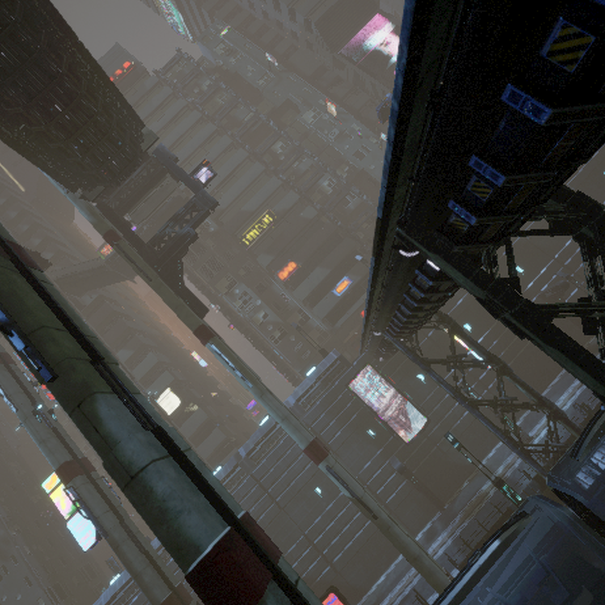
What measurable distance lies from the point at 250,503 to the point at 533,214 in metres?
32.0

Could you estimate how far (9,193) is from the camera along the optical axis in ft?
187

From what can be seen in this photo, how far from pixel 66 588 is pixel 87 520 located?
38.7 m

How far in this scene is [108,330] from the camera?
52.4 metres

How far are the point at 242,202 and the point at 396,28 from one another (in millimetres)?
32589

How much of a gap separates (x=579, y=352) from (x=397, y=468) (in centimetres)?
2409

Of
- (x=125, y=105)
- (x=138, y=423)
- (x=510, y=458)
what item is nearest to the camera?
(x=138, y=423)

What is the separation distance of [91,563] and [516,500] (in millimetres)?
58227

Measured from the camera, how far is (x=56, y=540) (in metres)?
55.1

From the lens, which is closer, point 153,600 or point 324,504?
point 153,600

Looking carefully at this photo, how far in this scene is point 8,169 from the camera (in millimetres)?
62796

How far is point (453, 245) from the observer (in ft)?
26.5

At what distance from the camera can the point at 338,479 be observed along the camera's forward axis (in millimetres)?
21022

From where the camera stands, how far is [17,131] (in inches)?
739

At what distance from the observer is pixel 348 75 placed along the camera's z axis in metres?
56.1

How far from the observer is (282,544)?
33.2m

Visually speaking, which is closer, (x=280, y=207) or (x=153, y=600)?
(x=153, y=600)

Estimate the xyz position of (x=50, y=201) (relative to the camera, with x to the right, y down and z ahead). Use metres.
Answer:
(-39.71, -16.04, 64.30)

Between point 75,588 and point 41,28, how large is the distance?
62476 millimetres

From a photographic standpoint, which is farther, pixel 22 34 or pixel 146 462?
pixel 22 34

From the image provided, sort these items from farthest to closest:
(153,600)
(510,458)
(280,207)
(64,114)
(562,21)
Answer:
(280,207) > (510,458) > (153,600) > (64,114) > (562,21)

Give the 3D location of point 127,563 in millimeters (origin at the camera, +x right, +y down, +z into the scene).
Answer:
(-9067, 13448, 21908)

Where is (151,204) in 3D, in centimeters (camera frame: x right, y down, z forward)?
(-1424, -921, 3864)
